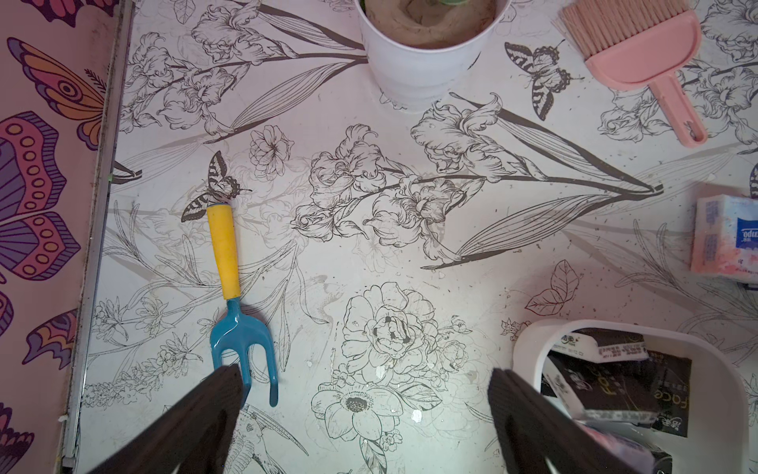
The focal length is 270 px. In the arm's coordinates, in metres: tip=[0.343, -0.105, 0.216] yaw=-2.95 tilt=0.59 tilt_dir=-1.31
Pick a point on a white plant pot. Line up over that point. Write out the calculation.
White plant pot: at (414, 73)
Going straight down, the gripper lands at: (377, 304)
Gap right in the image: about 0.035 m
Gap up in the image: about 0.196 m
Image right, in the arm's axes = (cos(yaw), sin(yaw)) = (cos(-2.95), sin(-2.95)) = (-0.982, -0.190)
Image up, in the arm's axes = (-sin(yaw), cos(yaw)) = (0.190, -0.982)
Move = gap right * image right + gap up * image up = 0.035 * (-0.982, -0.190) + 0.196 * (0.190, -0.982) = (0.003, -0.199) m
New position = tip + move = (0.343, -0.105) + (0.003, -0.199) = (0.346, -0.304) m
Distance to move = sqrt(0.003^2 + (-0.199)^2) = 0.199 m
Already lined up (within 0.02 m)? 0.199 >= 0.02, so no
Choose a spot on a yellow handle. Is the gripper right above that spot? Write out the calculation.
Yellow handle: at (219, 211)
Going straight down, the gripper lands at: (377, 304)
Gap right in the image: about -0.178 m
Gap up in the image: about 0.098 m
Image right, in the arm's axes = (cos(yaw), sin(yaw)) = (cos(-2.95), sin(-2.95)) = (-0.982, -0.190)
Image up, in the arm's axes = (-sin(yaw), cos(yaw)) = (0.190, -0.982)
Move = gap right * image right + gap up * image up = -0.178 * (-0.982, -0.190) + 0.098 * (0.190, -0.982) = (0.193, -0.062) m
New position = tip + move = (0.343, -0.105) + (0.193, -0.062) = (0.536, -0.167) m
Distance to move = sqrt(0.193^2 + (-0.062)^2) = 0.203 m
Lined up (within 0.02 m)? 0.203 >= 0.02, so no
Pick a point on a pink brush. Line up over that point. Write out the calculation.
Pink brush: at (635, 38)
Going straight down, the gripper lands at: (377, 304)
Gap right in the image: about 0.292 m
Gap up in the image: about 0.278 m
Image right, in the arm's axes = (cos(yaw), sin(yaw)) = (cos(-2.95), sin(-2.95)) = (-0.982, -0.190)
Image up, in the arm's axes = (-sin(yaw), cos(yaw)) = (0.190, -0.982)
Move = gap right * image right + gap up * image up = 0.292 * (-0.982, -0.190) + 0.278 * (0.190, -0.982) = (-0.234, -0.328) m
New position = tip + move = (0.343, -0.105) + (-0.234, -0.328) = (0.109, -0.433) m
Distance to move = sqrt((-0.234)^2 + (-0.328)^2) = 0.403 m
Already lined up (within 0.02 m)? 0.403 >= 0.02, so no
